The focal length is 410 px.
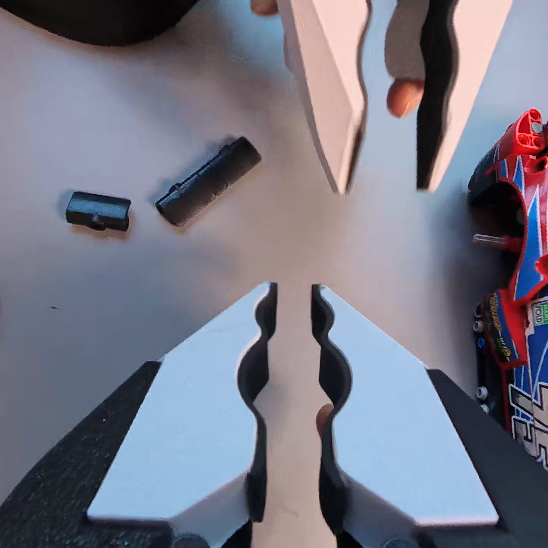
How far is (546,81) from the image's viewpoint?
268 millimetres

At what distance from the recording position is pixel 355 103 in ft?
0.418

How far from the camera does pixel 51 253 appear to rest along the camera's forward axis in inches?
7.21

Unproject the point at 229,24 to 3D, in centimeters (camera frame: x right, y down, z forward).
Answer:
(-2.3, -13.5, 24.9)

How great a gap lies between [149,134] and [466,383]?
19.4 cm

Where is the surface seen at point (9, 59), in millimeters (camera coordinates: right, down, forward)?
(-126, -100, 220)

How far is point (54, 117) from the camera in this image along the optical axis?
210mm

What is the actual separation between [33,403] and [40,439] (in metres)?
0.014

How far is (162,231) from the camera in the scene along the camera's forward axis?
0.194 metres

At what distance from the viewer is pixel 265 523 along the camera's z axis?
148 millimetres

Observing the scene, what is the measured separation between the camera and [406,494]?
62 mm

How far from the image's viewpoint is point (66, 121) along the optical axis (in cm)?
21.0

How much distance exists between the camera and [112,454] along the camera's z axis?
0.235 feet

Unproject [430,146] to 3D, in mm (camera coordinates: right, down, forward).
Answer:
(54, -42, 141)
